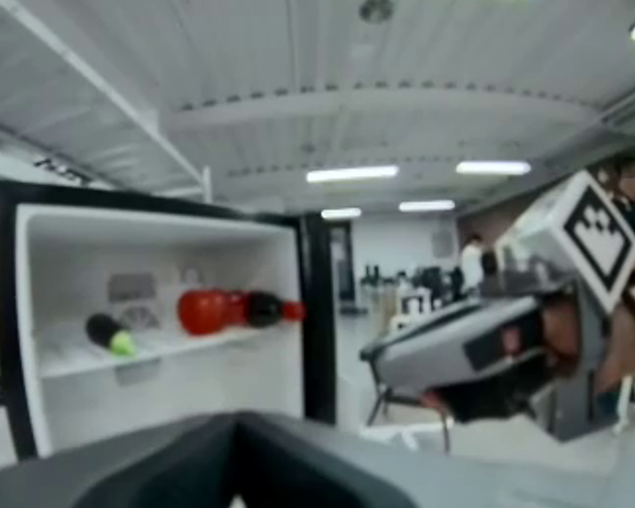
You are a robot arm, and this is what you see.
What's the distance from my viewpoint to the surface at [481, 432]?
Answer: 74.9 inches
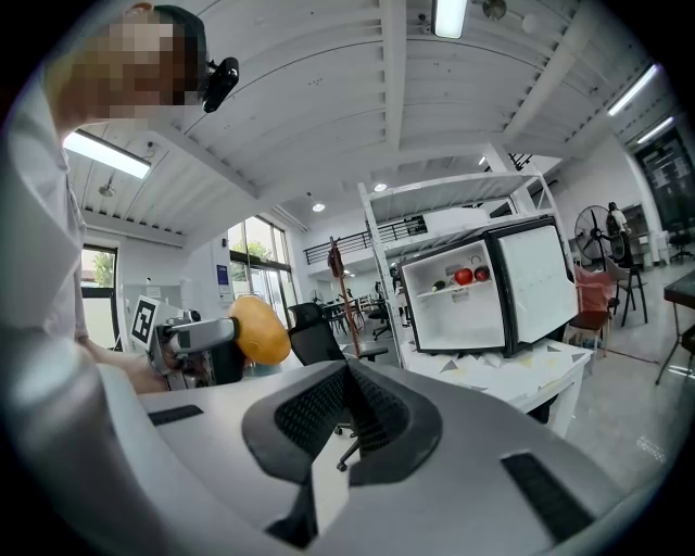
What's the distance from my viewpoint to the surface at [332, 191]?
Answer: 212.1 inches
